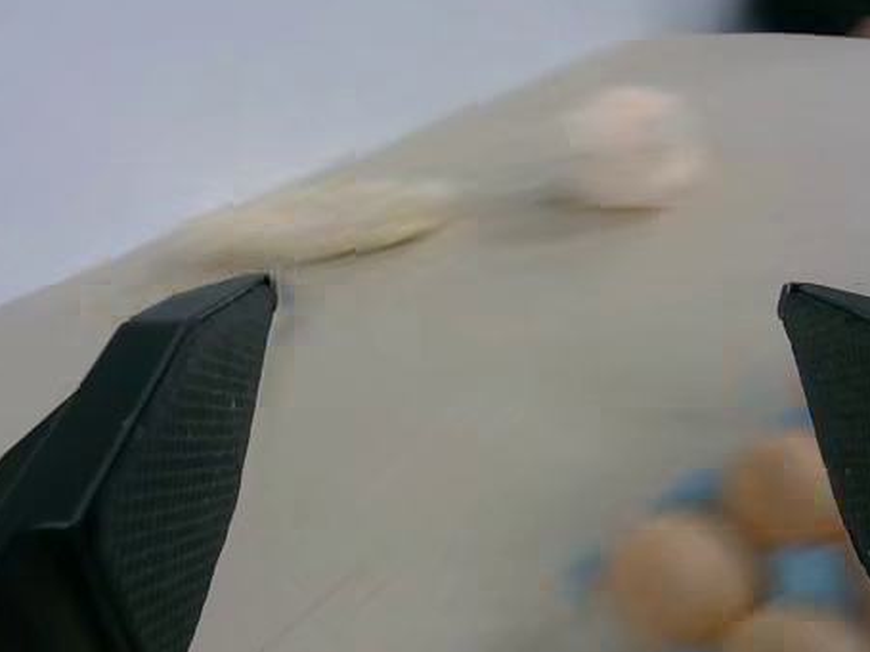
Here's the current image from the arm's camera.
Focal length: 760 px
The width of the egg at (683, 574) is 4.0 cm.
